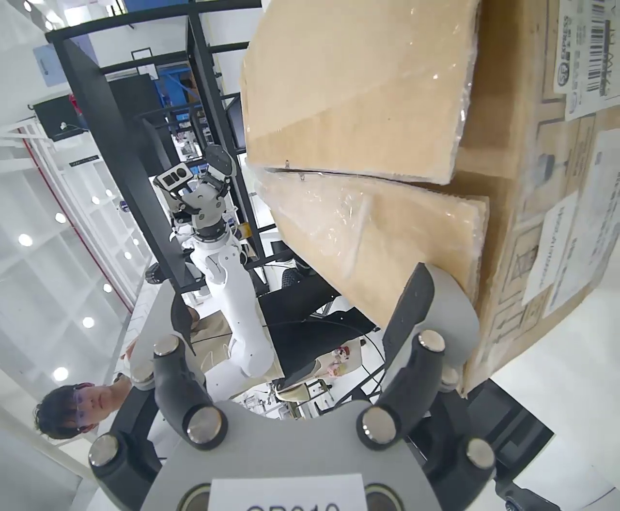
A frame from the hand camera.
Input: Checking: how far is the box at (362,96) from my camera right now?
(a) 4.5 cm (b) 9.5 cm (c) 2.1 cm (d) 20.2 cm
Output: (b)
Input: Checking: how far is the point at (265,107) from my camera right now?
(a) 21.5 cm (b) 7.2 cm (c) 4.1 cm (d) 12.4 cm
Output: (a)
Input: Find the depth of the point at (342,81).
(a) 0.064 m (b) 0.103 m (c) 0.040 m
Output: (b)
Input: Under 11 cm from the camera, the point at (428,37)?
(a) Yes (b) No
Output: (a)
